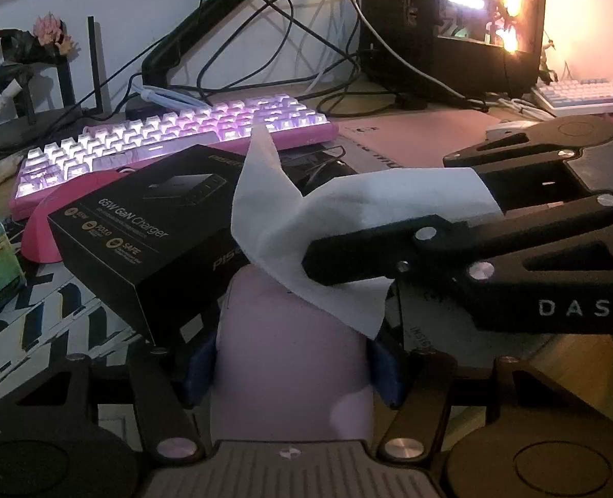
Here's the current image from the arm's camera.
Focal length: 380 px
Give the depth of the point at (x=530, y=243) relative to the camera. Use millimeters. Format: JSON
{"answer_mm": 89}

84 millimeters: is the pink container at (x=290, y=356) farther than that from the camera? Format: JSON
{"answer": true}

Compared with the point at (x=295, y=267), is the point at (x=116, y=162) closer to the camera? Format: JSON
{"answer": false}

Between the point at (x=152, y=376) and the point at (x=474, y=63), which is further from where the shot was taken? Format: JSON
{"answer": "point at (x=474, y=63)"}

Report the depth value at the point at (x=36, y=413). Use millimeters. Format: JSON
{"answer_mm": 60}

Quick one: depth of the point at (x=99, y=142) (millimeters)? Format: JSON
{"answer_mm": 322}

